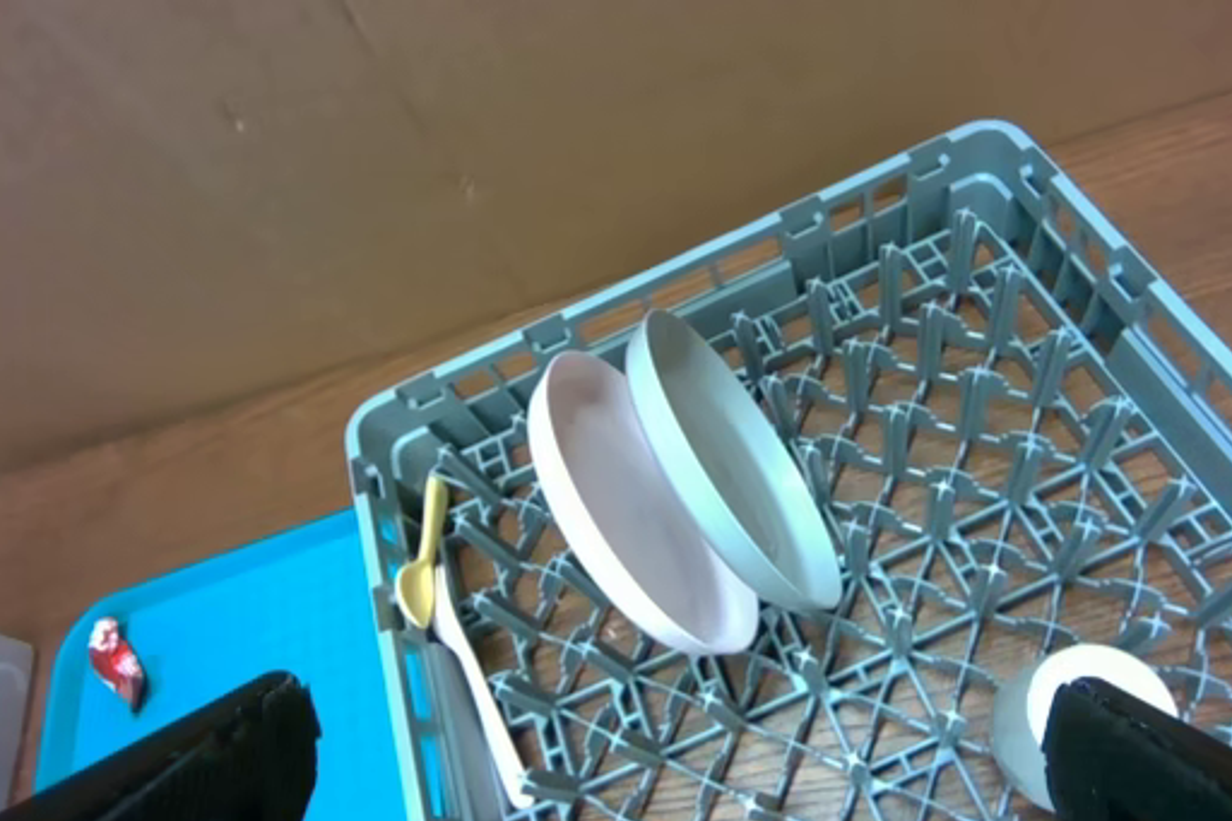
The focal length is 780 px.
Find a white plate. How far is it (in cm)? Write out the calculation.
Location: (655, 554)
Endpoints: (544, 375), (711, 653)
Span in pixels = √((711 - 544)² + (653 - 375)²) = 324 px
True span ≈ 15.6 cm
Distance from the camera = focal length × true span / span in pixels = 780 × 15.6 / 324 = 37.6 cm
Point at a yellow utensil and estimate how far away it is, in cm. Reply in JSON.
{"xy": [415, 576], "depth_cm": 47.9}
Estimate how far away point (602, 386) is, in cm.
45.8
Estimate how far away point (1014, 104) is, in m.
0.582
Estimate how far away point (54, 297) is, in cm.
57.2
